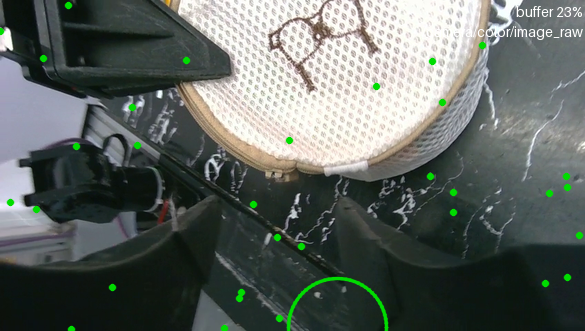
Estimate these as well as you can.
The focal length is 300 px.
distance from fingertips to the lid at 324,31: 3.7 inches
